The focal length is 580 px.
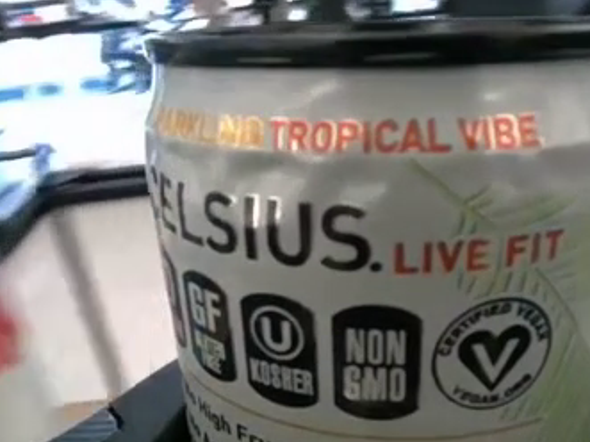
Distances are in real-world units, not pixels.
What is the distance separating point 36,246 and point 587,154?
0.65 meters

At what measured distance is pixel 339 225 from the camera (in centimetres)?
5.1

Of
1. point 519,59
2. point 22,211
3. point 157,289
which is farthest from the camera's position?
point 22,211

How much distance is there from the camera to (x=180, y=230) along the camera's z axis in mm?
61

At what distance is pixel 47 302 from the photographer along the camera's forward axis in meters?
0.51

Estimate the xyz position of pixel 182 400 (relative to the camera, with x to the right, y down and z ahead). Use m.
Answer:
(-0.015, 0.024, 0.077)

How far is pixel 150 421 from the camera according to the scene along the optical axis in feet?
0.23

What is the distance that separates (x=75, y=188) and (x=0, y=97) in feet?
12.30

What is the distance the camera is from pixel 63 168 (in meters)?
0.79

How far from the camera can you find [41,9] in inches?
149.54

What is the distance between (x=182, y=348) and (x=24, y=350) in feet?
0.62

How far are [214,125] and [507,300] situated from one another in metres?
0.03

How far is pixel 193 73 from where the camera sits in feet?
0.18

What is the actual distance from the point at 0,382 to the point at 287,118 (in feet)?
0.67

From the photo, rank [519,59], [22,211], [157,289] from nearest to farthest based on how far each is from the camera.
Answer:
[519,59] < [157,289] < [22,211]

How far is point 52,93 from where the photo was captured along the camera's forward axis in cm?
399.9

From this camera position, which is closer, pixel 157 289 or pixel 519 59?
pixel 519 59

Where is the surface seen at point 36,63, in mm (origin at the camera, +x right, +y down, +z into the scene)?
(-1676, -1020, 3922)

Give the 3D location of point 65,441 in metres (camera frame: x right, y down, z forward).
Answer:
(-0.027, 0.025, 0.066)

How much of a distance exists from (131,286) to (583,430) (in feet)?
1.64

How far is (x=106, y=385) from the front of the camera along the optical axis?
1.298 feet

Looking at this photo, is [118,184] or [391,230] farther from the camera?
[118,184]
